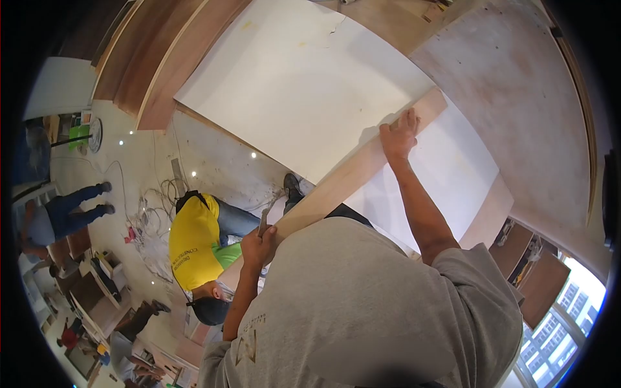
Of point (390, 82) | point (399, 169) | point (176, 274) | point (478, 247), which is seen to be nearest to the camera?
point (478, 247)

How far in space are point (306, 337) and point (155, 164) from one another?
5.488 ft

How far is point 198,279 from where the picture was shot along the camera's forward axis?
0.785 m

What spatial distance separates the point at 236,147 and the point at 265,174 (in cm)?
28.0

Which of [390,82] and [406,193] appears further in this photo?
[390,82]

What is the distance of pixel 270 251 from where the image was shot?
490 millimetres

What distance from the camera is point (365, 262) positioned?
0.897ft

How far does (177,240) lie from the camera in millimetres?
814

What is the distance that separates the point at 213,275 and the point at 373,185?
0.800m

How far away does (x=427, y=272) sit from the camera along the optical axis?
0.223m

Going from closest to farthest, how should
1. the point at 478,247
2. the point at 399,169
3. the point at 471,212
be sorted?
1. the point at 478,247
2. the point at 399,169
3. the point at 471,212

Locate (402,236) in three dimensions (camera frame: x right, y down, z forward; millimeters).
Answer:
(287, 122, 604)

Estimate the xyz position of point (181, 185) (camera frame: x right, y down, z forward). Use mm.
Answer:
(-1021, -109, 1267)

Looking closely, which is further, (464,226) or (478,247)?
(464,226)

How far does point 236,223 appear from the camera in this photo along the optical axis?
111.9 cm

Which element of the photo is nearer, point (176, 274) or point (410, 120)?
point (410, 120)

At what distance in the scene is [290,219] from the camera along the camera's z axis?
0.545 m

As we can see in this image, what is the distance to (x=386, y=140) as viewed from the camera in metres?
0.447

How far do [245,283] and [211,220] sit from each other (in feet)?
2.155

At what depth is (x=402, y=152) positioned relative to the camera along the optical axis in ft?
1.423

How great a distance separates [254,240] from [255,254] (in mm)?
38

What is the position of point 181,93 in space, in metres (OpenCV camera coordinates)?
(-0.399, -0.317, 0.428)

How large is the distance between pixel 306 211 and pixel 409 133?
1.120ft
